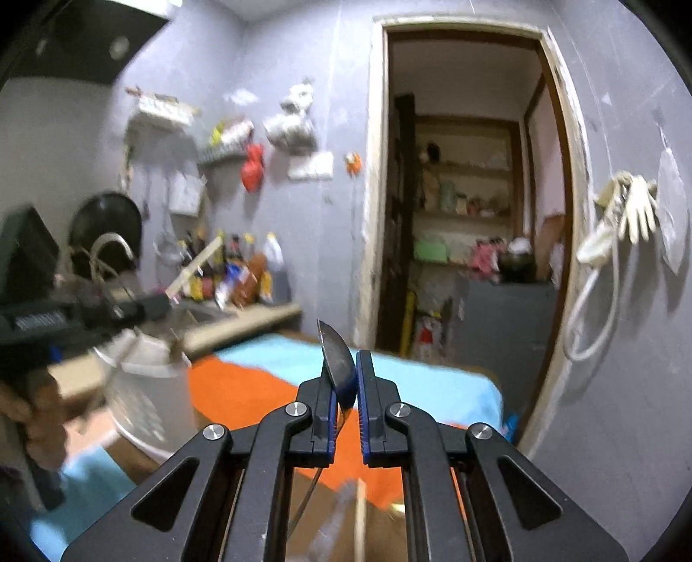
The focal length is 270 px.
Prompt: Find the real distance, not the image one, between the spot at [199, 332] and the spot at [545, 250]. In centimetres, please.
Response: 147

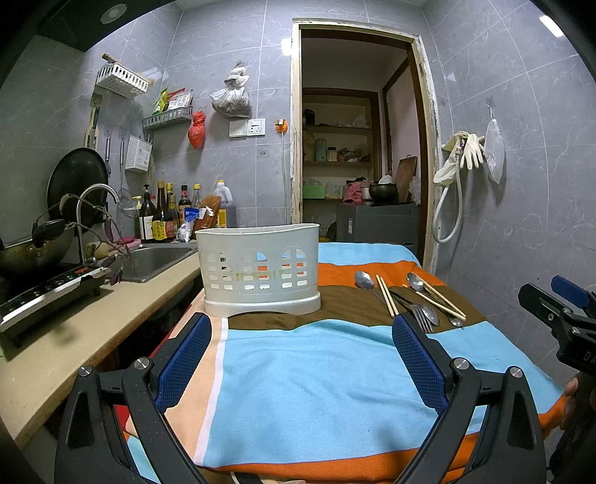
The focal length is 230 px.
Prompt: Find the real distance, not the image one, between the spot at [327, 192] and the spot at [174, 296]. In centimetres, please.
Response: 204

